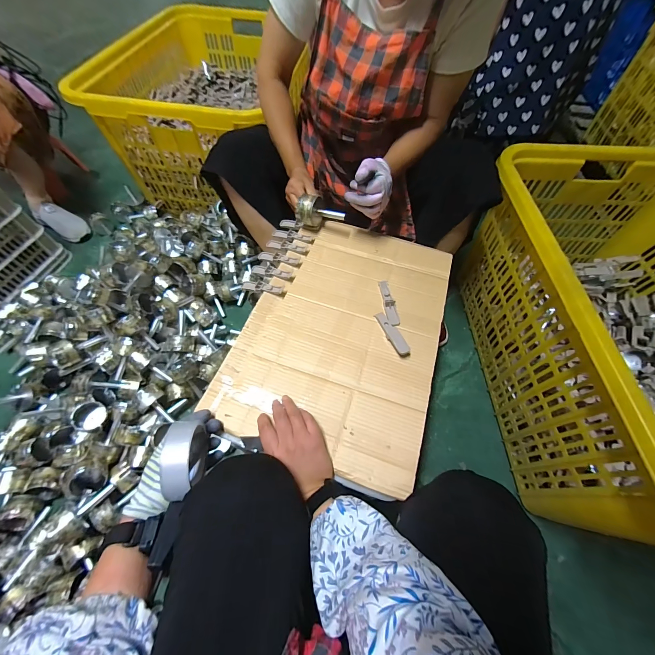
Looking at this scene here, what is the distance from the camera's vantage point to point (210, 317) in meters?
0.81

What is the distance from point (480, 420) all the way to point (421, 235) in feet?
1.65

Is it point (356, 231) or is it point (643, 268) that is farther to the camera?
point (643, 268)

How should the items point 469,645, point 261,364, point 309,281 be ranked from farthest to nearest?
point 309,281
point 261,364
point 469,645

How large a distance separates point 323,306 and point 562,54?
36.73 inches

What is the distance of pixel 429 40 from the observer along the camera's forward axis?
0.52 m

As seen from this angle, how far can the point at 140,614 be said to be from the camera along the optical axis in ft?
0.92

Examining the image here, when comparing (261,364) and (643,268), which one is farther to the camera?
(643,268)

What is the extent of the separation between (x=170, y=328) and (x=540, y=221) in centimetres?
89.8

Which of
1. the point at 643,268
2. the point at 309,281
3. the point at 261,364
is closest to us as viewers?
the point at 261,364

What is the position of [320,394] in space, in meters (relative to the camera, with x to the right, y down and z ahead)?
(-0.012, 0.110, 0.475)

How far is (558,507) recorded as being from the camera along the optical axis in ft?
1.85

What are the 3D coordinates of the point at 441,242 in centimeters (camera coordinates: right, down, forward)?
(28.4, -21.2, 71.8)

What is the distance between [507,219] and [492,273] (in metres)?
0.13

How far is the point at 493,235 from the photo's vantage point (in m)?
0.74

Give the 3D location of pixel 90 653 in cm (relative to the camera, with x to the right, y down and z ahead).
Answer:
(-21.3, 29.4, 25.9)

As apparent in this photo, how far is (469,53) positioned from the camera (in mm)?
563

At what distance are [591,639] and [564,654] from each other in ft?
0.21

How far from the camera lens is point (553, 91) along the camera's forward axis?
801mm

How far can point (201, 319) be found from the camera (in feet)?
2.65

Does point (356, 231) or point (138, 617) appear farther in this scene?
point (356, 231)

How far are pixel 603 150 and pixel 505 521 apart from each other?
33.94 inches

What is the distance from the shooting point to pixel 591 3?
698 mm
